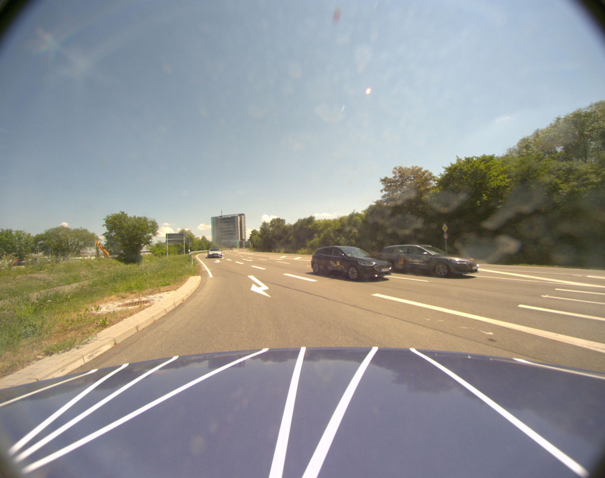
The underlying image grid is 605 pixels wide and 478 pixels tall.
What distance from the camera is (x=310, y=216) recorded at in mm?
47060

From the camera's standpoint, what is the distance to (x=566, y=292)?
675cm

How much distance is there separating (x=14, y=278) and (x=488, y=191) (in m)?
33.5

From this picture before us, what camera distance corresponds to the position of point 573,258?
1371cm

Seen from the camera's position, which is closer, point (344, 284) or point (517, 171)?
point (344, 284)

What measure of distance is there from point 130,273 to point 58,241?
2539 inches

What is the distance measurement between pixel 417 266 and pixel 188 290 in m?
10.0

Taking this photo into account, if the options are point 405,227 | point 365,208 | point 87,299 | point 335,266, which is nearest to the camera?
point 87,299

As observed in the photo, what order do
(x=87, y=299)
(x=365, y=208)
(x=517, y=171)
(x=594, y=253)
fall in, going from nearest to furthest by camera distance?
(x=87, y=299), (x=594, y=253), (x=517, y=171), (x=365, y=208)

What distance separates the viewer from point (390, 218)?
23.0 m

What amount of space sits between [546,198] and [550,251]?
12.6 ft

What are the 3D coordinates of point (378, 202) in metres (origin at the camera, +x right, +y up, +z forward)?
(8.90, 4.57, 25.30)

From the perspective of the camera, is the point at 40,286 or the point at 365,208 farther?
the point at 365,208

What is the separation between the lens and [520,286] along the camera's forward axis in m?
7.75

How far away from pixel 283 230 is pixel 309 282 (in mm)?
48694

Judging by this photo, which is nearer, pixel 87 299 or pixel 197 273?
pixel 87 299

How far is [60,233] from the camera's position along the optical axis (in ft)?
162

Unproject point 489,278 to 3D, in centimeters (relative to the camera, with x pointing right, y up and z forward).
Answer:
(859, -172, 983)

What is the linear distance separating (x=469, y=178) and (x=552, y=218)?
6.29 m

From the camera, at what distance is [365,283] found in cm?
883

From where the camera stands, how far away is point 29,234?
53917 mm

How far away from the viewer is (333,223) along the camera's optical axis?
135ft

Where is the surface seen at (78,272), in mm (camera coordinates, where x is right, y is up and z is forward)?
(-19672, -2720, 18561)
